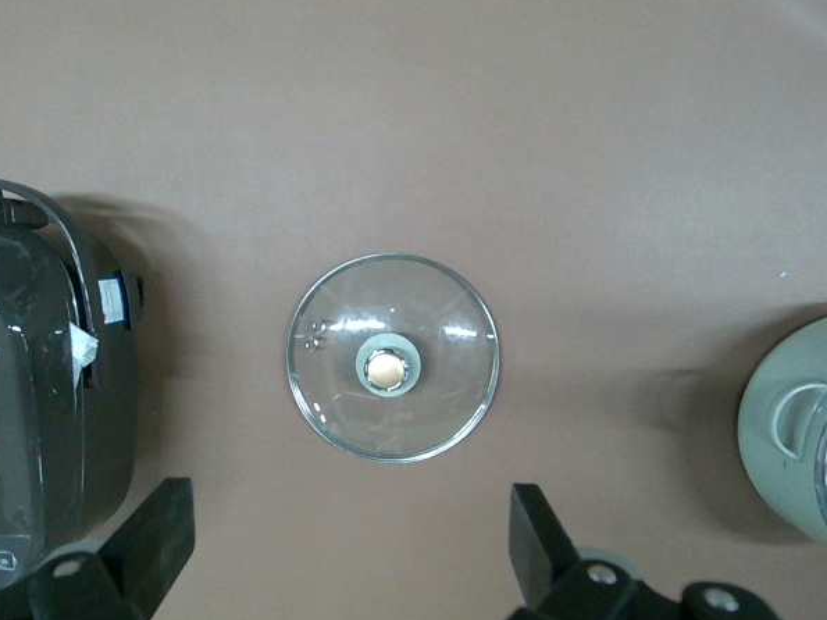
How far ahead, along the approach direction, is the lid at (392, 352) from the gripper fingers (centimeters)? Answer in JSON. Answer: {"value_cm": 40.1}
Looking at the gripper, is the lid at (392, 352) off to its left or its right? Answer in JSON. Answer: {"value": "right"}
